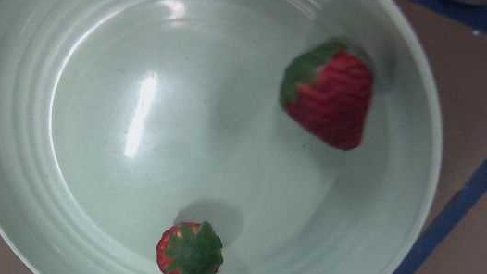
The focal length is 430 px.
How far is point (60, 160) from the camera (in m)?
0.207
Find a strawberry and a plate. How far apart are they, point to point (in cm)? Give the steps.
Strawberry: pixel (189, 247), depth ≈ 19.5 cm
Plate: pixel (121, 118), depth ≈ 19.2 cm
Difference across the image ≈ 6.5 cm
Depth difference = 19.5 - 19.2 = 0.3 cm
Distance = √(difference across the image² + depth difference²) = √(6.5² + 0.3²) = 6.5 cm
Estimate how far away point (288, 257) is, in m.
0.210
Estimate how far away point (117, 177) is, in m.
0.208
